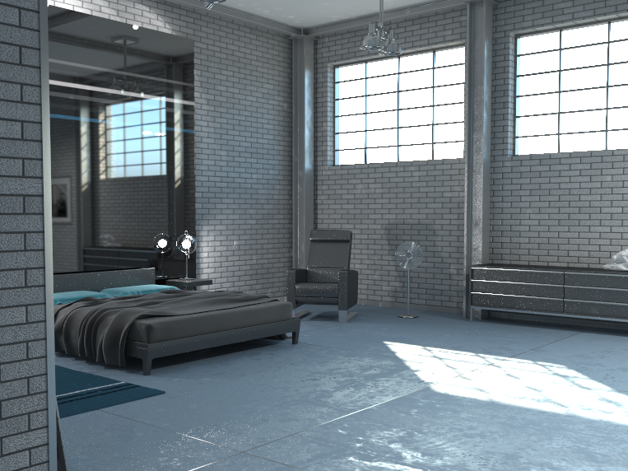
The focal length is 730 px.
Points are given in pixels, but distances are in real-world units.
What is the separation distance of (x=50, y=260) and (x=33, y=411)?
0.61 metres

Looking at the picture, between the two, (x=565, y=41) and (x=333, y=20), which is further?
(x=333, y=20)

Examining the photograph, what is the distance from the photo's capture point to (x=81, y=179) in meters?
7.98

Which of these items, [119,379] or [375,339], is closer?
[119,379]

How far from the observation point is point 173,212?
901 cm

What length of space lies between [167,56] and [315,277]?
3.30 meters

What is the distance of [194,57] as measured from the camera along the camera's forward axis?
9.45 m

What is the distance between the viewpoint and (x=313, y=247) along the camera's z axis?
9.51 metres

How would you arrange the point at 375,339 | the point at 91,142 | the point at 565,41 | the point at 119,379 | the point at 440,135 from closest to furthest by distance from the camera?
the point at 119,379 → the point at 375,339 → the point at 91,142 → the point at 565,41 → the point at 440,135

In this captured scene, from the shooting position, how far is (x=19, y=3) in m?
2.80

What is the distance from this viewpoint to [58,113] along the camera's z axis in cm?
774

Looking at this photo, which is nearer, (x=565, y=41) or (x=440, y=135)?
(x=565, y=41)

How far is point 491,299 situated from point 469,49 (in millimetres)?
3057

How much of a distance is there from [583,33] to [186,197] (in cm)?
513

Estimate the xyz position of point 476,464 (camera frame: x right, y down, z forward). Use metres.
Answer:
(0.84, 1.19, 3.78)

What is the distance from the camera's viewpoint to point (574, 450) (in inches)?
159

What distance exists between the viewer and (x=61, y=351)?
22.4ft

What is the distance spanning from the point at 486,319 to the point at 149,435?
226 inches

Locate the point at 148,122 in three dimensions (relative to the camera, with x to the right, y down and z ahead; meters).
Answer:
(-1.98, -1.35, 8.69)

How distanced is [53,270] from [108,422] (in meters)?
3.64

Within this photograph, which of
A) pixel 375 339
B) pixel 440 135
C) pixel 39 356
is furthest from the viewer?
pixel 440 135

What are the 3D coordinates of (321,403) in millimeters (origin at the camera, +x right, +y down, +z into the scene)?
(51, 1153, 4997)

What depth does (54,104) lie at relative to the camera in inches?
304
